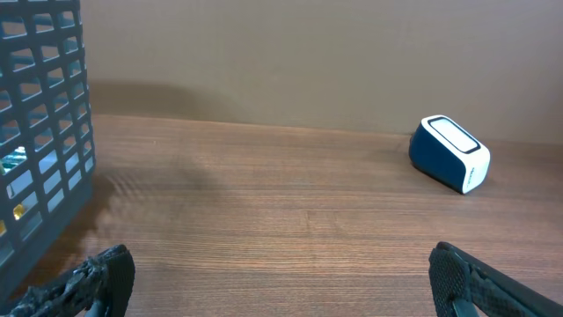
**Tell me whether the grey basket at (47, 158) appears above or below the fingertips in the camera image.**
Above

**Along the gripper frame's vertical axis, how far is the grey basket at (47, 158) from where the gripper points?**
0.048 m down

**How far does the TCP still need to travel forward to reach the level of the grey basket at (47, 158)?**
Approximately 0.176 m

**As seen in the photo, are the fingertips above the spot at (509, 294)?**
Yes

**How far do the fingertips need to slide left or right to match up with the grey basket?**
0.228 m to the left

